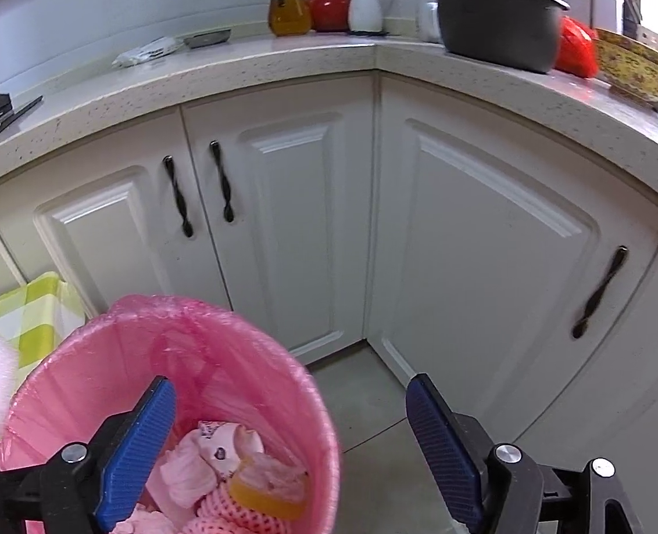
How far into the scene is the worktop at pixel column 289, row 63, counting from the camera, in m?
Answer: Close to 0.397 metres.
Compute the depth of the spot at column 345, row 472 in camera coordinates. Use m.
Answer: Roughly 0.742 metres.
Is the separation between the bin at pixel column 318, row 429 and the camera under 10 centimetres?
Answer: Nope.
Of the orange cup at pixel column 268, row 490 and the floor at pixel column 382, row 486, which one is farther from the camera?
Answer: The floor, I'd say.
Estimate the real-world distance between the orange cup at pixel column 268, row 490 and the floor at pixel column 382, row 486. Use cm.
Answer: I get 60.3 centimetres.
